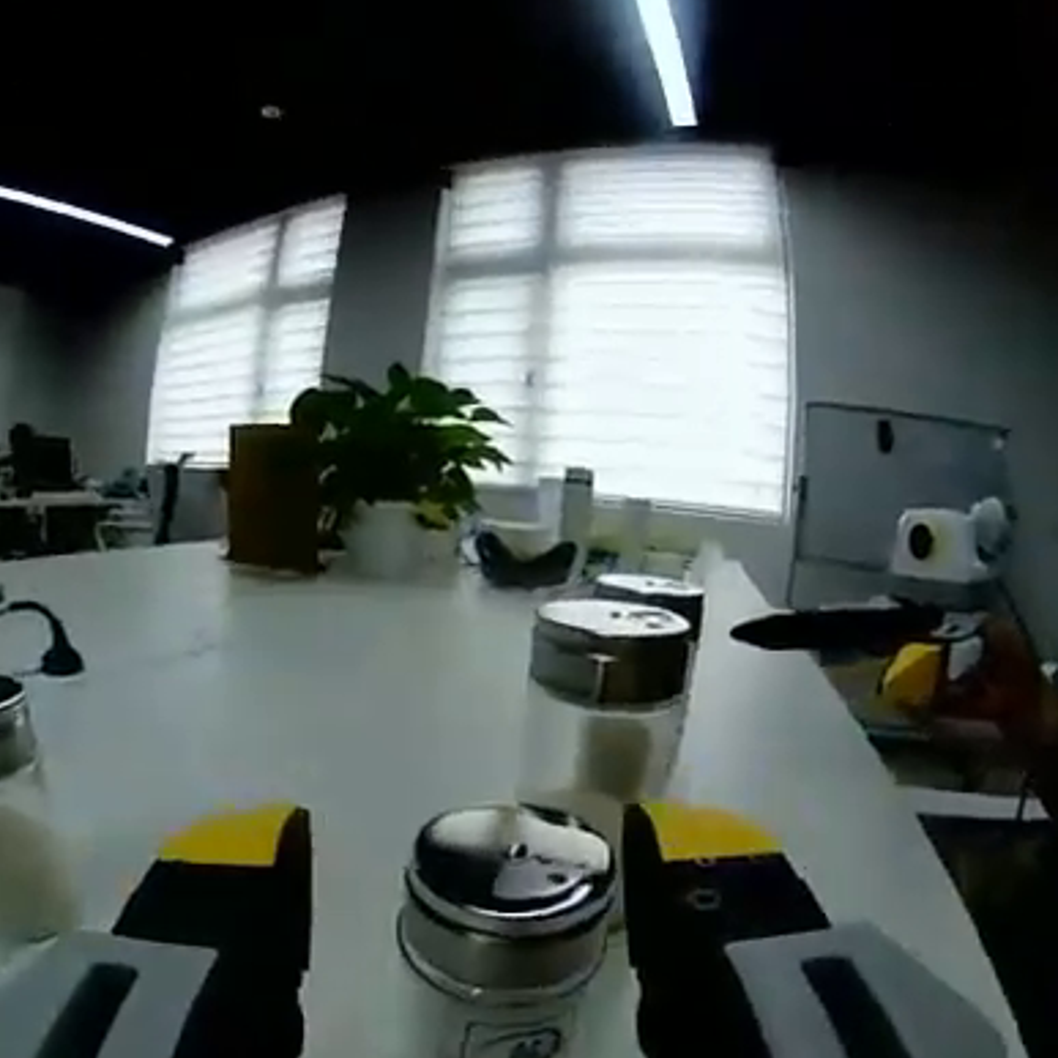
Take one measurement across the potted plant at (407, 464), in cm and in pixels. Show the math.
True size ≈ 30.6 cm
Edge pixels: (321, 491), (491, 439)
Apparent size = sqrt((491 - 321)^2 + (491 - 439)^2) = 178 px
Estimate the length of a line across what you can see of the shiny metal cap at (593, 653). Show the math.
True size ≈ 5.3 cm
Edge pixels: (531, 653), (690, 653)
Apparent size = 690 - 531 = 159 px
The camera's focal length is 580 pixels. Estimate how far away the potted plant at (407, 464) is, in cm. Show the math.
Distance from the camera = focal length * true size / apparent size = 580 * 30.6 / 178 = 99.7 cm
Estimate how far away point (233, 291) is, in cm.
348.0
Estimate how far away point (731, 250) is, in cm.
215.9
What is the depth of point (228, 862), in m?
0.08
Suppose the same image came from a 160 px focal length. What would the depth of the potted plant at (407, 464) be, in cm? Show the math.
Distance from the camera = focal length * true size / apparent size = 160 * 30.6 / 178 = 27.5 cm
